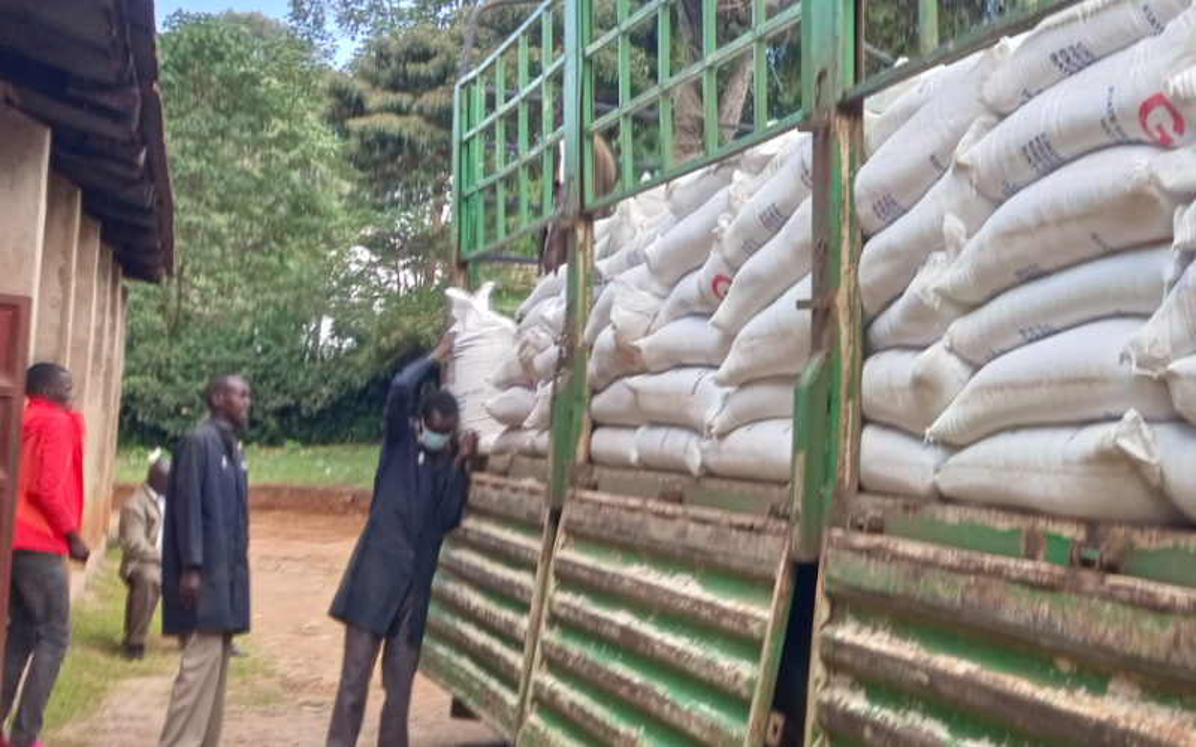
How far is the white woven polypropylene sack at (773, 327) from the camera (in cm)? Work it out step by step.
Edge pixels: (810, 274), (719, 383)
Real size ≈ 31.5 cm
Size in pixels = √((810 - 719)² + (383 - 274)²) = 142 px
Focal length ≈ 1290 px
Distance = focal length × real size / size in pixels = 1290 × 31.5 / 142 = 286.2 cm
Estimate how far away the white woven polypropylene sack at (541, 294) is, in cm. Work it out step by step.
Edge pixels: (567, 263), (516, 319)
Real size ≈ 28.9 cm
Size in pixels = √((567 - 516)² + (319 - 263)²) = 76 px
Distance = focal length × real size / size in pixels = 1290 × 28.9 / 76 = 490.5 cm
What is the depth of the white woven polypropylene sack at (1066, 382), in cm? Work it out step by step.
Edge pixels: (926, 432), (1171, 400)
Real size ≈ 37.9 cm
Size in pixels = √((1171 - 926)² + (432 - 400)²) = 247 px
Distance = focal length × real size / size in pixels = 1290 × 37.9 / 247 = 197.9 cm
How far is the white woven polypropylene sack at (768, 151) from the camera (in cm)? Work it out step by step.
Edge pixels: (746, 172), (795, 129)
Real size ≈ 16.6 cm
Size in pixels = √((795 - 746)² + (172 - 129)²) = 65 px
Distance = focal length × real size / size in pixels = 1290 × 16.6 / 65 = 329.4 cm
